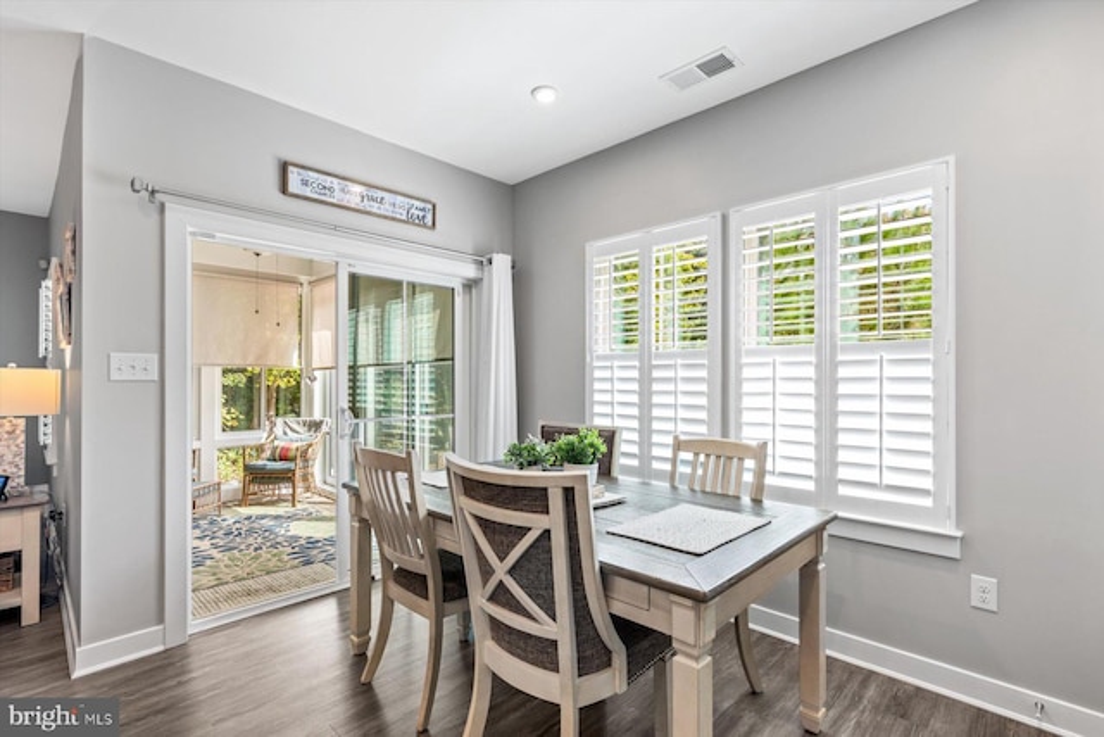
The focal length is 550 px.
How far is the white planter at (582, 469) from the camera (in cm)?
218.8
